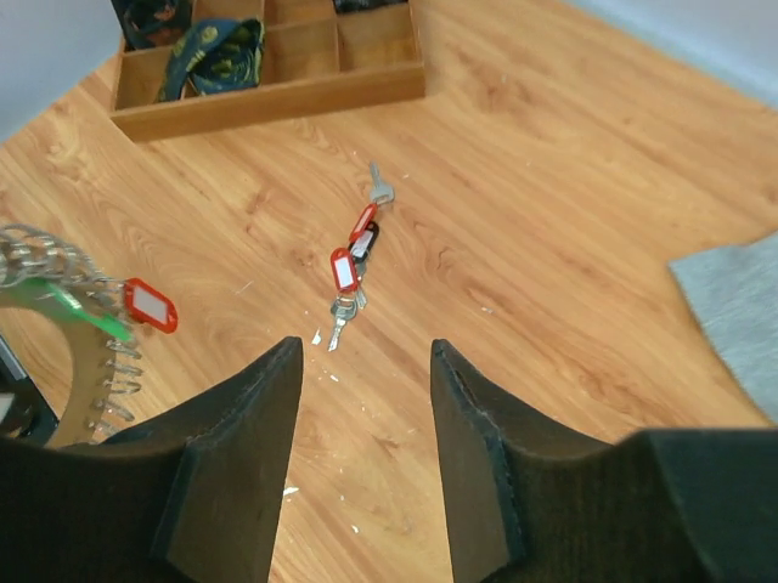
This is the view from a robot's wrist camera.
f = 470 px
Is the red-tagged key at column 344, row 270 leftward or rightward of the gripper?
In this image, the red-tagged key at column 344, row 270 sits on the gripper's left.
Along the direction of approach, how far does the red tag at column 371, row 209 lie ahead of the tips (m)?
The forward offset of the red tag at column 371, row 209 from the gripper's fingertips along the gripper's pointing direction is 0.285m.
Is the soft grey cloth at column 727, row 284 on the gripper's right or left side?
Relative to the gripper, the soft grey cloth at column 727, row 284 is on the right.
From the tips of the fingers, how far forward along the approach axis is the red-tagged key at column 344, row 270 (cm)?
For the fingertips to be even with the red-tagged key at column 344, row 270, the arm must advance 23.0cm.
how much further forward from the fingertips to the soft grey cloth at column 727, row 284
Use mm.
The forward offset of the soft grey cloth at column 727, row 284 from the gripper's fingertips along the gripper's pointing direction is 179mm.
